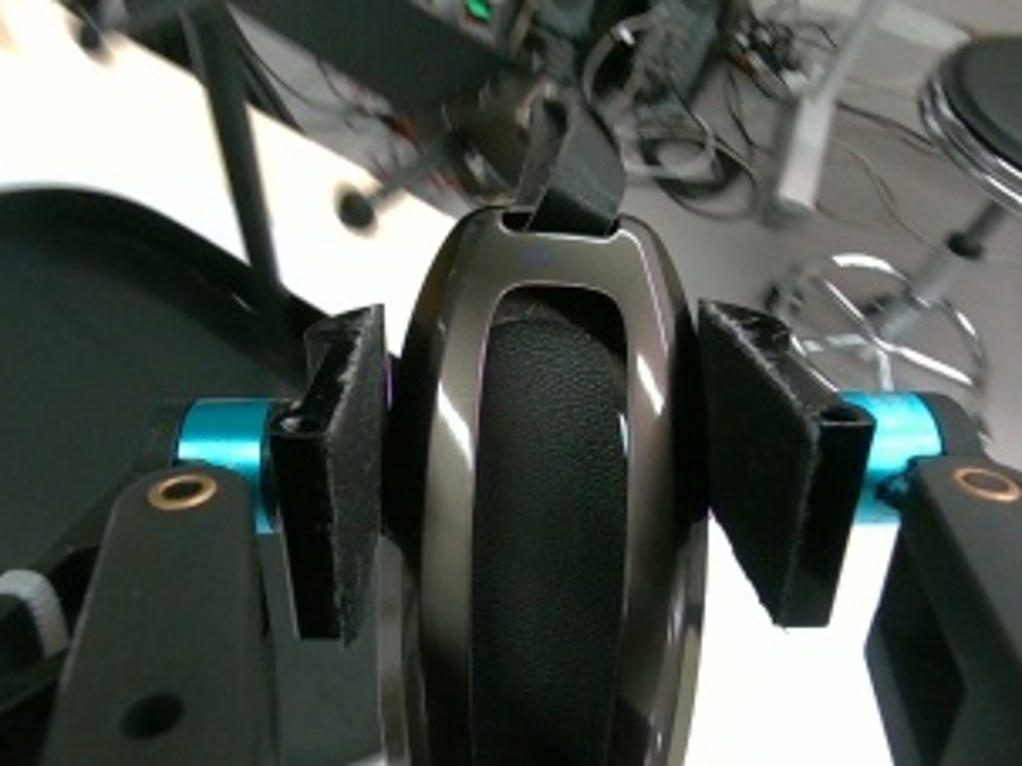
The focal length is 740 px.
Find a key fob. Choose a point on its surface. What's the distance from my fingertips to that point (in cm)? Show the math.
Where the fingertips would meet: pixel (539, 447), depth ≈ 11.2 cm
Key fob: pixel (544, 507), depth ≈ 9.7 cm
Forward = object depth - fingertip depth = 9.7 - 11.2 = -1.5 cm
Right of the fingertips ≈ 0.0 cm
Down from the fingertips ≈ 0.7 cm
Straight-line distance = sqrt(forward^2 + right^2 + down^2) = sqrt((-1.5)^2 + 0.0^2 + 0.7^2) = 1.7 cm
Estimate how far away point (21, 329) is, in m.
0.304
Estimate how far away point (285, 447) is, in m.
0.079
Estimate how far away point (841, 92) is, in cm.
167.7
